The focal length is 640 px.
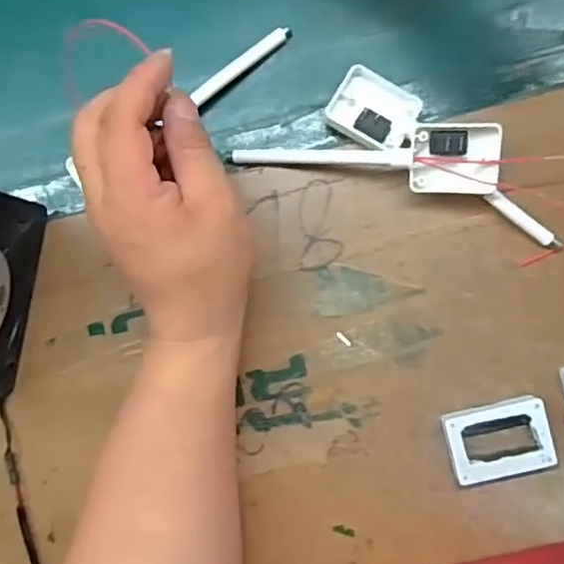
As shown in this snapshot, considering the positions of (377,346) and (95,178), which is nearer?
(95,178)

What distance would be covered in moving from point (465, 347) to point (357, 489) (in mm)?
108

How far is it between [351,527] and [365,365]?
0.10m

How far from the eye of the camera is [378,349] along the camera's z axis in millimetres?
385

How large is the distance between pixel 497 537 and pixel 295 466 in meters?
0.13

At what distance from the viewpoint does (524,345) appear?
0.37m

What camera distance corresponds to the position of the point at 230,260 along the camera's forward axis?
321 mm

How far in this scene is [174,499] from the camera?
0.33 m

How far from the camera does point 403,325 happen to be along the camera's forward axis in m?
0.38

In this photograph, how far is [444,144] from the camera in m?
0.35

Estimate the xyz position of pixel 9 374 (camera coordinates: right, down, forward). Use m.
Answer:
(-0.167, 0.057, 0.390)

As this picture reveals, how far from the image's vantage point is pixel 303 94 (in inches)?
15.60

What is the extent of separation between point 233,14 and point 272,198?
0.11m

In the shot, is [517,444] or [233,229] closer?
[233,229]

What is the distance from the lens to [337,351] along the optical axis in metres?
0.39

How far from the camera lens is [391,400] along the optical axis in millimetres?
383

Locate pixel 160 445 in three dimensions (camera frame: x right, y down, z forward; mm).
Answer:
(-63, 85, 328)

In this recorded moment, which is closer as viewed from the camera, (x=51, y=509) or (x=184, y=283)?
(x=184, y=283)

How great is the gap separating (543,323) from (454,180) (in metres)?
0.10

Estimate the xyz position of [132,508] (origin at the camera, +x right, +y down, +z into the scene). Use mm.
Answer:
(-77, 117, 324)

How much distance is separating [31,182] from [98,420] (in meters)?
0.16
